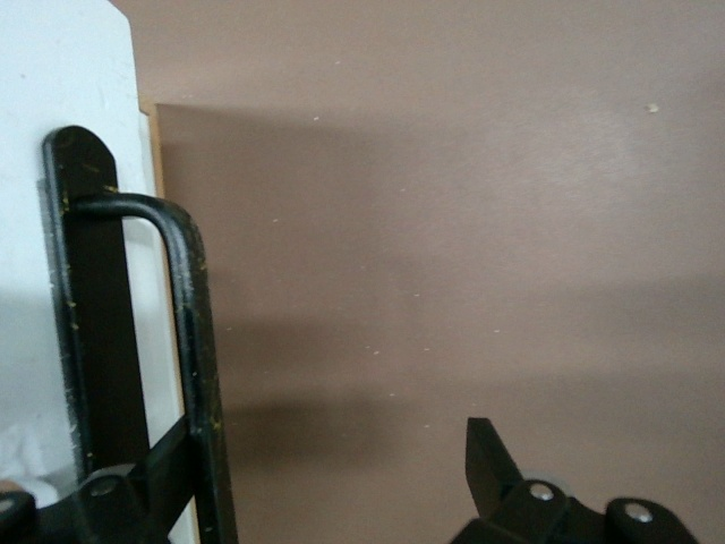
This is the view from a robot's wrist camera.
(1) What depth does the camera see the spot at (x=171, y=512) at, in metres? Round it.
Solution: 0.12
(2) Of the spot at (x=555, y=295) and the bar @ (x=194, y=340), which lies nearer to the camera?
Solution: bar @ (x=194, y=340)
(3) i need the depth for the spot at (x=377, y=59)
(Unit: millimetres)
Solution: 273
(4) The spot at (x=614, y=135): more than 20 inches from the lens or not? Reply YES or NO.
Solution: NO
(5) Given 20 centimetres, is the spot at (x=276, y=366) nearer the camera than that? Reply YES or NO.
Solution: NO
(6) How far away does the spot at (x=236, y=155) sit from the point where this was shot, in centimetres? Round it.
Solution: 28
